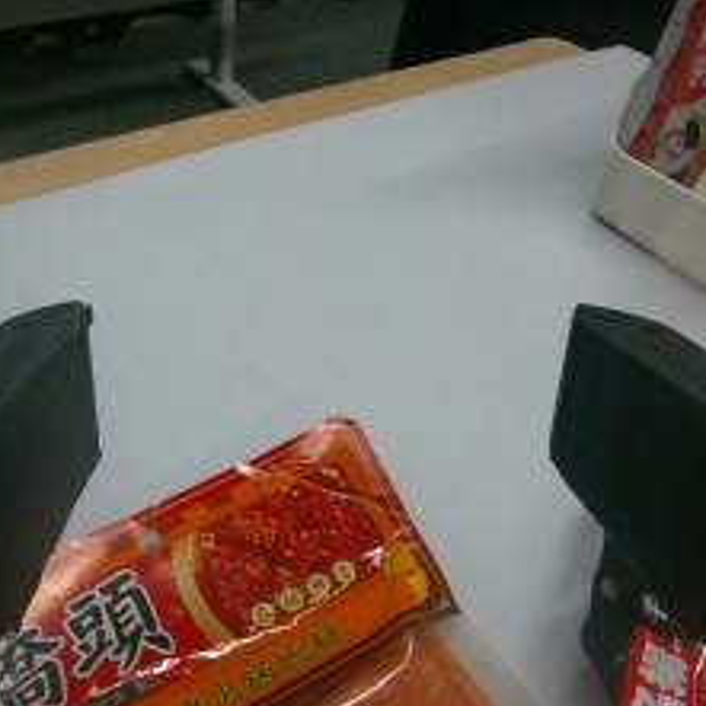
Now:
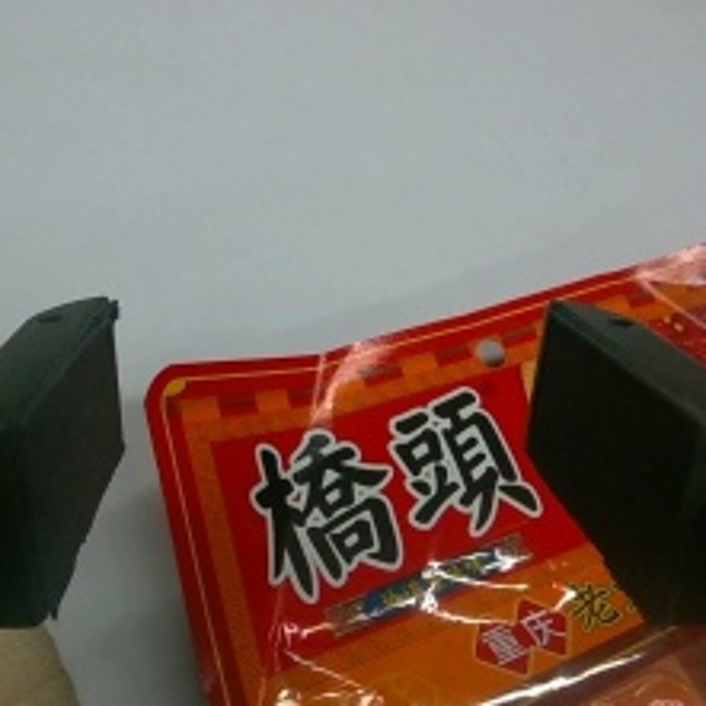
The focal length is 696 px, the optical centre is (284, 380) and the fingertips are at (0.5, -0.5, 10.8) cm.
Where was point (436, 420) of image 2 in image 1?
[100, 597]
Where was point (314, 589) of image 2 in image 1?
out of view
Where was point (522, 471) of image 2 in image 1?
[163, 623]
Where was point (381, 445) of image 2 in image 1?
[58, 623]
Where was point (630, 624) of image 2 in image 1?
out of view
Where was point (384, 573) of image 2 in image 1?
out of view
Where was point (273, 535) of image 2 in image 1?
out of view
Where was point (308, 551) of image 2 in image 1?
out of view
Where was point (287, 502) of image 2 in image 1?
out of view
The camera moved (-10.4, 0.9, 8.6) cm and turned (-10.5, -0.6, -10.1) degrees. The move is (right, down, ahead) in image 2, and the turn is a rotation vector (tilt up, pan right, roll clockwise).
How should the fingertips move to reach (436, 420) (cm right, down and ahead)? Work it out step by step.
Same point in image 1: (100, 597)
Lens distortion: small
Corrected for the turn = (100, 597) rotated by (10.5, 0.6, 10.1) degrees = (91, 430)
Parallax in x = 91 - 436 = -345 px
Pixels from centre = 91 - 284 = -193 px
Depth = (focal length × move right - pixels from centre × move ahead) / parallax = (696 × (-10.4) - (-193) × 8.6) / (-345) = (-7238.4 - (-1659.8)) / (-345) = -5578.6 / (-345) = 16.2 cm
Right of the camera = (x - centre x) × depth / focal length = (436 - 284) × 16.2 / 696 = 3.5 cm
Down from the camera = (y - centre y) × depth / focal length = (420 - 380) × 16.2 / 696 = 0.9 cm
Offset = (right, down, depth) - fingertips = (3.5, 0.9, 16.2) - (0.5, -0.5, 10.8) = (3.0, 1.4, 5.4) cm
Between the fingers? no
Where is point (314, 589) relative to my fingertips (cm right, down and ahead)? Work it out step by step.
Same point in image 1: out of view, so can't triangulate
Depth by eye ≈ 13.7 cm
Right of the camera = (x - centre x) × depth / focal length = (314 - 284) × 13.7 / 696 = 0.6 cm
Down from the camera = (y - centre y) × depth / focal length = (589 - 380) × 13.7 / 696 = 4.1 cm
Offset = (right, down, depth) - fingertips = (0.6, 4.1, 13.7) - (0.5, -0.5, 10.8) = (0.1, 4.6, 2.9) cm
Between the fingers? no
